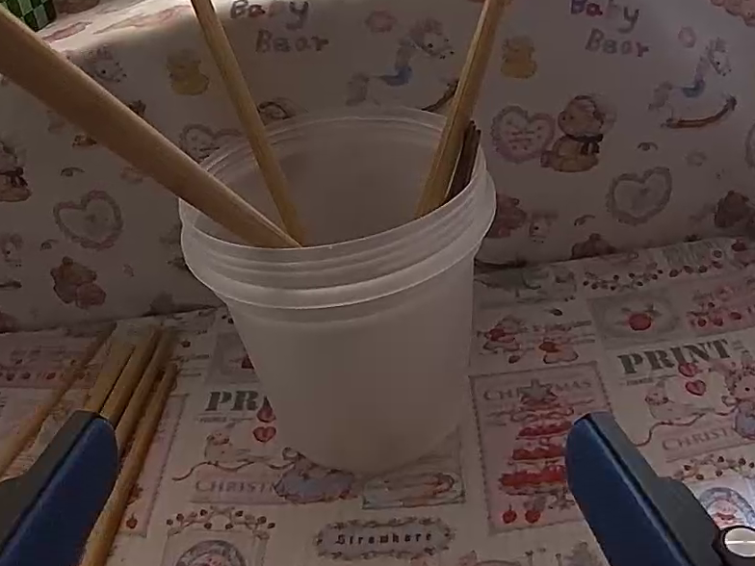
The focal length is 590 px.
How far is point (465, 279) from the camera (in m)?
0.175
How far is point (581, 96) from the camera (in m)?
0.231
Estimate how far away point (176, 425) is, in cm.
23.7
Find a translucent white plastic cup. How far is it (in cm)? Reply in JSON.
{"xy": [355, 325], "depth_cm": 15.7}
